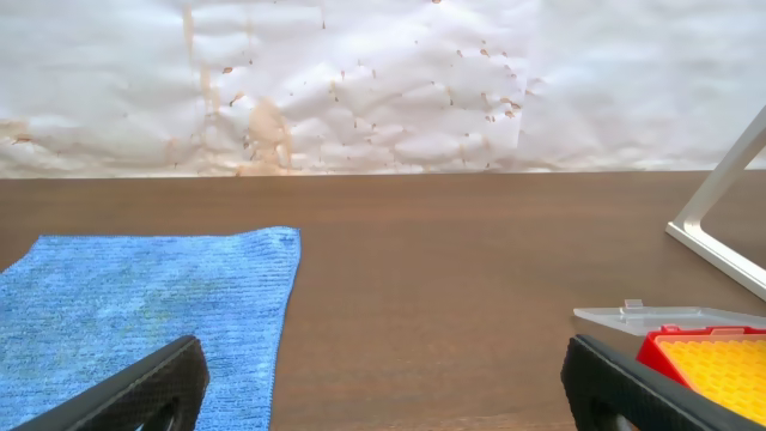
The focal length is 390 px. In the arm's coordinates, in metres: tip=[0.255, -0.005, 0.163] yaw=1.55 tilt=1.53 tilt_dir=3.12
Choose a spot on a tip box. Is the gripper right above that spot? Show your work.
Tip box: at (707, 362)
Going straight down, the gripper lands: below the image
Error right in the image ≈ 0.203 m
Error up in the image ≈ 0.111 m
Image right, in the arm's axes = (cos(yaw), sin(yaw)) = (cos(1.55), sin(1.55)) = (0.021, 1.000)
Image up, in the arm's axes = (-sin(yaw), cos(yaw)) = (-1.000, 0.021)
Move = error right · image right + error up · image up = 0.203 · (0.021, 1.000) + 0.111 · (-1.000, 0.021) = (-0.107, 0.205) m
New position = tip + move = (0.255, -0.005) + (-0.107, 0.205) = (0.148, 0.200) m
Length of the move = √((-0.107)² + 0.205²) = 0.231 m
Lined up (within 0.02 m)? 0.231 ≥ 0.02, so no
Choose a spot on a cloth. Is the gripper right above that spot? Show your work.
Cloth: at (132, 313)
Going straight down, the gripper lands: below the image
Error right in the image ≈ -0.225 m
Error up in the image ≈ 0.178 m
Image right, in the arm's axes = (cos(yaw), sin(yaw)) = (cos(1.55), sin(1.55)) = (0.021, 1.000)
Image up, in the arm's axes = (-sin(yaw), cos(yaw)) = (-1.000, 0.021)
Move = error right · image right + error up · image up = -0.225 · (0.021, 1.000) + 0.178 · (-1.000, 0.021) = (-0.183, -0.221) m
New position = tip + move = (0.255, -0.005) + (-0.183, -0.221) = (0.072, -0.226) m
Length of the move = √((-0.183)² + (-0.221)²) = 0.287 m
Lined up (within 0.02 m)? 0.287 ≥ 0.02, so no
